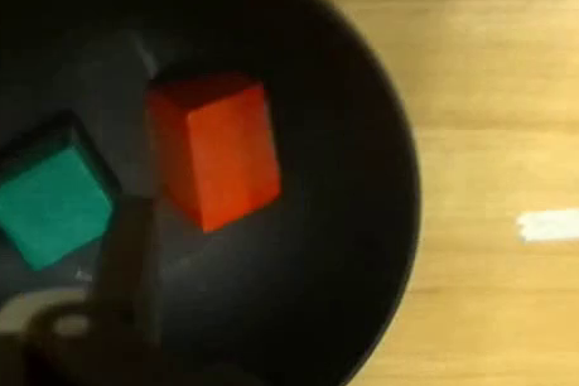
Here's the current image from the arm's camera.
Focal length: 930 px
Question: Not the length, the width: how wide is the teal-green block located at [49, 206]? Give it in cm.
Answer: 3.6 centimetres

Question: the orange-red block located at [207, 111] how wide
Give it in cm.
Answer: 4.1 centimetres

